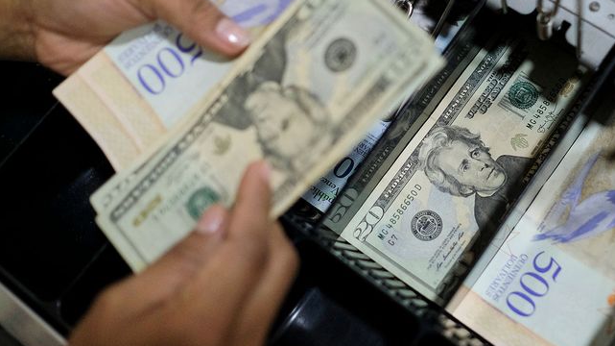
- point [405, 210] vs the us twenty dollar bill at [273, 113] depth delta: 3 inches.
- range to point [128, 156]: 16 inches.
- depth of point [551, 291]: 17 inches.
- depth to point [232, 5]: 16 inches.
- d(the us twenty dollar bill at [273, 113], point [551, 291]): 7 inches.
